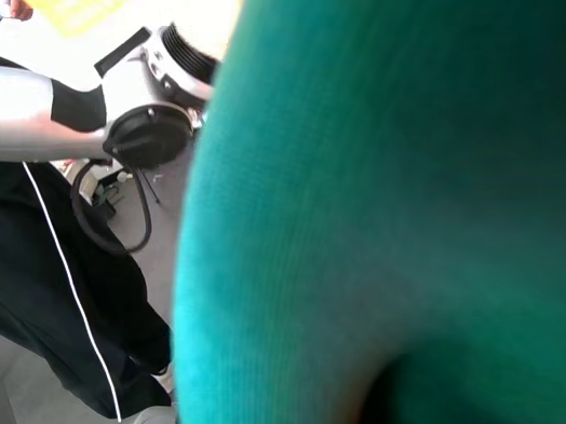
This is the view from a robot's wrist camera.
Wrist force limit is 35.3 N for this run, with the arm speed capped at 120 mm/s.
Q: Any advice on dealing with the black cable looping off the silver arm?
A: Keep it clear of the arm's joints and don't let it snag or get pulled tight.
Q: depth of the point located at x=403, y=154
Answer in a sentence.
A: From the lens, the point located at x=403, y=154 is about 0.052 m away.
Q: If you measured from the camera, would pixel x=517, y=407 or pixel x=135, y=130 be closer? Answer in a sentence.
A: Looking at pixel x=517, y=407 and pixel x=135, y=130, what sits nearer the lens is pixel x=517, y=407.
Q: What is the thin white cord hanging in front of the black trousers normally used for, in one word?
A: Connecting
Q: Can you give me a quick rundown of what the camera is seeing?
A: A blurry teal-green surface that looks like fabric fills most of the right side, very close to the lens. On the left there's a silver and black robot arm with a looped black cable, and someone in black trousers standing on a grey floor.
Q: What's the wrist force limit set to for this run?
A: The wrist force limit is 35.3 N.
